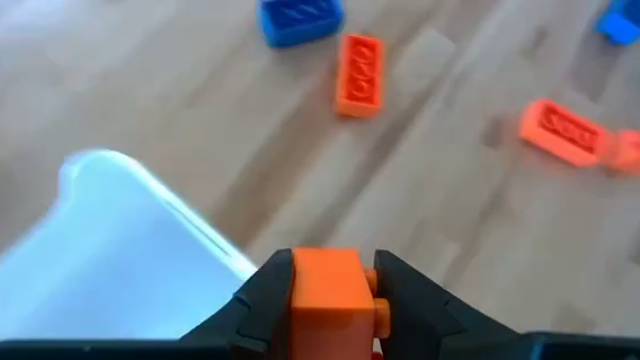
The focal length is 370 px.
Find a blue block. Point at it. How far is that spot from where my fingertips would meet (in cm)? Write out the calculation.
Where the fingertips would meet: at (334, 270), depth ≈ 11.0 cm
Blue block: at (300, 22), depth ≈ 29.8 cm
Ahead = object depth − fingertip depth = 29.8 − 11.0 = 18.8 cm
Right of the fingertips ≈ -1.1 cm
Down from the fingertips ≈ -17.0 cm
Straight-line distance = √(ahead² + right² + down²) = √(18.8² + (-1.1)² + (-17.0)²) = 25.4 cm
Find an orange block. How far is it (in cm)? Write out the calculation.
Location: (360, 84)
Edges: (358, 116), (361, 36)
Size in pixels = √((361 − 358)² + (116 − 36)²) = 80 px
True size ≈ 6.8 cm
Depth = focal length × true size / size in pixels = 370 × 6.8 / 80 = 31.4 cm
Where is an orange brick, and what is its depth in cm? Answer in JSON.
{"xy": [332, 300], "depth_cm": 8.4}
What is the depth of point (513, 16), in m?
0.362
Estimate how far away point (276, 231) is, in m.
0.273
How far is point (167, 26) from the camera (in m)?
0.301
